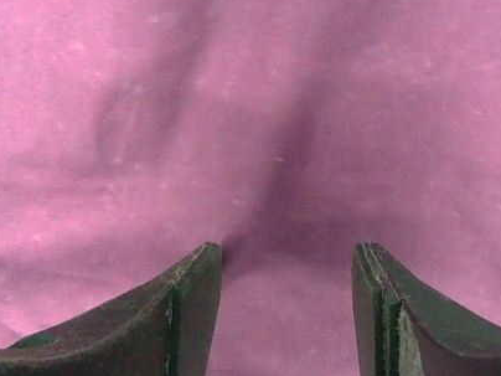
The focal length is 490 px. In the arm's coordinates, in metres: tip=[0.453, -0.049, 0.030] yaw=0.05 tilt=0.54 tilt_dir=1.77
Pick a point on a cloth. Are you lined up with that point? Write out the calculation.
Cloth: at (455, 80)
Spot straight below the gripper: (289, 234)
Offset right in the picture ≈ 0.048 m
Offset up in the picture ≈ 0.051 m
Picture right, in the arm's axes = (cos(yaw), sin(yaw)) = (cos(0.05), sin(0.05)) = (0.999, 0.050)
Picture up, in the arm's axes = (-sin(yaw), cos(yaw)) = (-0.050, 0.999)
Move = offset right * picture right + offset up * picture up = 0.048 * (0.999, 0.050) + 0.051 * (-0.050, 0.999) = (0.045, 0.053) m
Goal = tip + move = (0.453, -0.049) + (0.045, 0.053) = (0.498, 0.004) m
Length of the move = sqrt(0.045^2 + 0.053^2) = 0.070 m
Lined up (within 0.02 m)? 0.070 >= 0.02, so no
